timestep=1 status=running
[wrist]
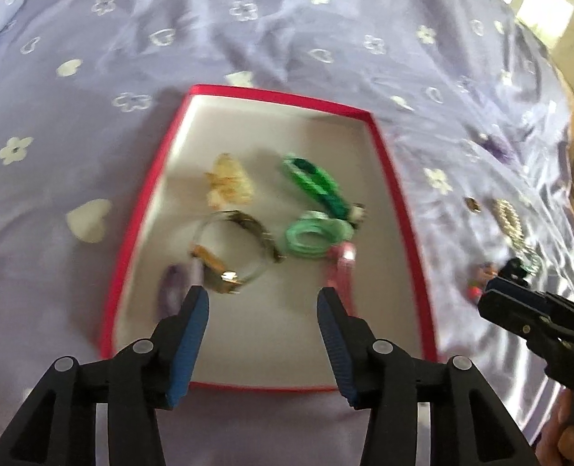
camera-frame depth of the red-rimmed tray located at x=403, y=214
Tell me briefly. Approximately 23 centimetres.
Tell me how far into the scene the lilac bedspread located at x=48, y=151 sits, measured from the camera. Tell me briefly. The lilac bedspread located at x=48, y=151 sits about 19 centimetres away.
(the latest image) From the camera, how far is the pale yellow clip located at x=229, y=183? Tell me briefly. 20 centimetres or so.
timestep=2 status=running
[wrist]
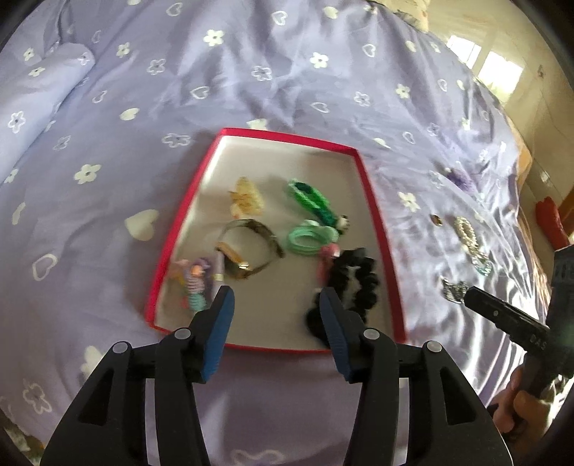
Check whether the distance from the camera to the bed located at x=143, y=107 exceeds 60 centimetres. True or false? False
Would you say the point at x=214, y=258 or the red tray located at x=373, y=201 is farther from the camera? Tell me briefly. The red tray located at x=373, y=201.
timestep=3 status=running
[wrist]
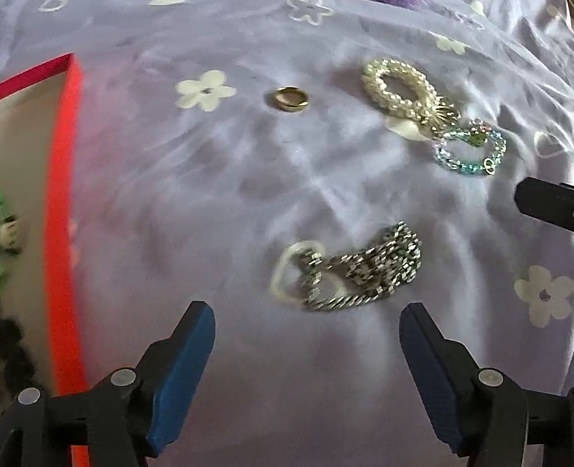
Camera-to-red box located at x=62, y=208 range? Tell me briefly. Roughly 16 centimetres.
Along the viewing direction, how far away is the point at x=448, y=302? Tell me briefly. 16 centimetres or so.
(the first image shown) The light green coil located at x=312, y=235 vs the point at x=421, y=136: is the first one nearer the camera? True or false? True
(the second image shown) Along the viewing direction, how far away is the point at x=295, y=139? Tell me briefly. Approximately 31 centimetres.
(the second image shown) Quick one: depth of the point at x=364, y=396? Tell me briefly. Its depth is about 5 centimetres.
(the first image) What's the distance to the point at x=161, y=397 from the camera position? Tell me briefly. Maybe 6 centimetres.
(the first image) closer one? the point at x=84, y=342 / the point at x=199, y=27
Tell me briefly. It's the point at x=84, y=342.
